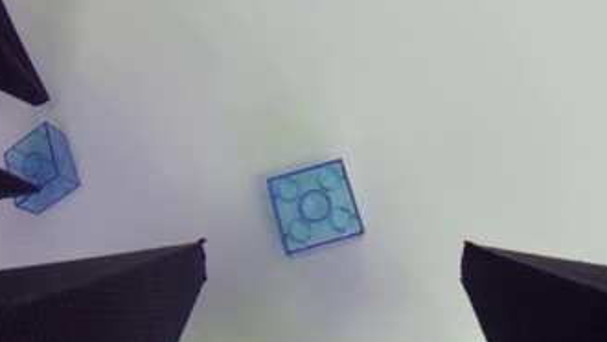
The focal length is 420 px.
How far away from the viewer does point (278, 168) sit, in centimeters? 18 centimeters
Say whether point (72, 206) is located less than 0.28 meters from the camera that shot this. yes
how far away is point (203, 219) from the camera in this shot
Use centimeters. 18 centimeters
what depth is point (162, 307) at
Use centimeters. 9 centimeters
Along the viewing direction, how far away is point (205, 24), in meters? 0.21 meters
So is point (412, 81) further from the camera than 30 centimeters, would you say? no
